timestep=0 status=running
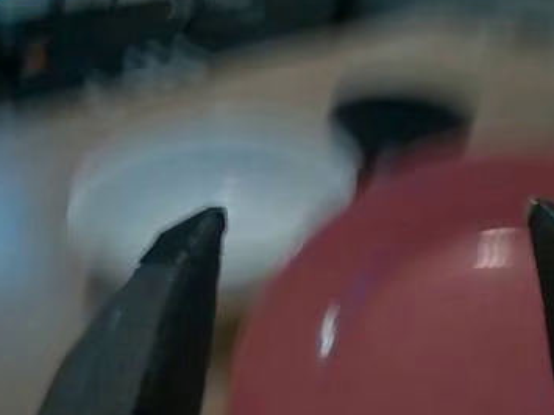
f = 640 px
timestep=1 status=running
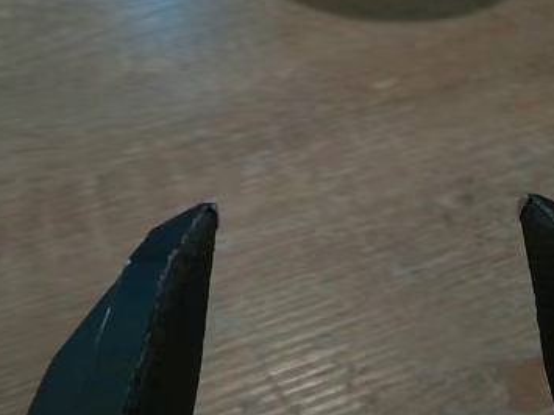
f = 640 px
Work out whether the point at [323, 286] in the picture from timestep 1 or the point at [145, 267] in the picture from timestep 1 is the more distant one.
the point at [323, 286] in the picture from timestep 1

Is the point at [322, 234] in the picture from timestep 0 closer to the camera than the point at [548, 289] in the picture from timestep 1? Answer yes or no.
no

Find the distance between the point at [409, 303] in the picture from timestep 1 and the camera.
7.8 inches

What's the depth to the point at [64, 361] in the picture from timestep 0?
3.0 inches

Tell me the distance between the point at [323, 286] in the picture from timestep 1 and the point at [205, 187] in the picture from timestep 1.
2.2 inches

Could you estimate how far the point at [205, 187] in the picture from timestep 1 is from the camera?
8.9 inches

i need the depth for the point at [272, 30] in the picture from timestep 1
11.1 inches

